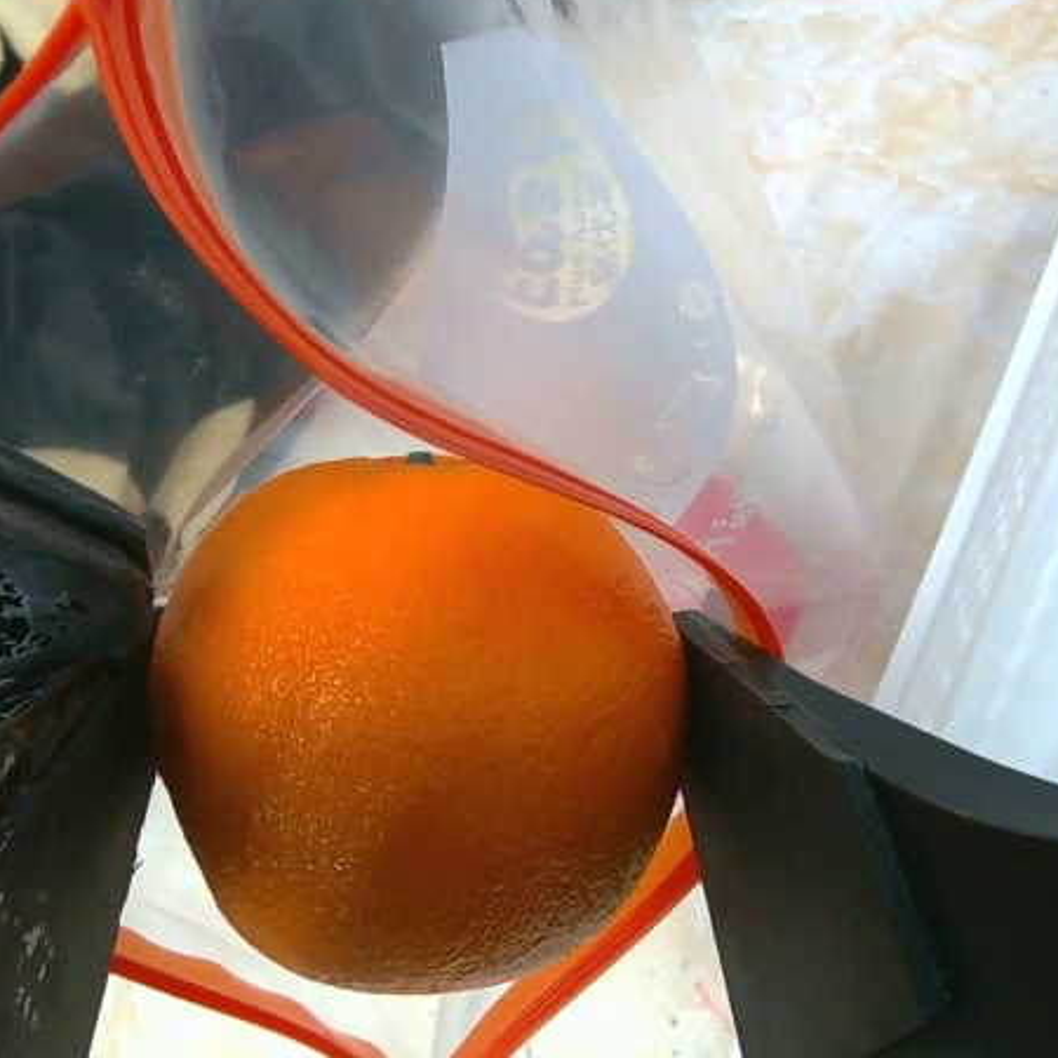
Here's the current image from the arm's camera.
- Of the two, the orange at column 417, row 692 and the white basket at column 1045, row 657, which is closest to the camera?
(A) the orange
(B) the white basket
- A
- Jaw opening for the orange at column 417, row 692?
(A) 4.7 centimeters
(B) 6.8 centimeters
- B
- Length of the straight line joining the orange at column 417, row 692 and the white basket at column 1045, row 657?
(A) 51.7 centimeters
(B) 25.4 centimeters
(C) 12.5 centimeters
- B
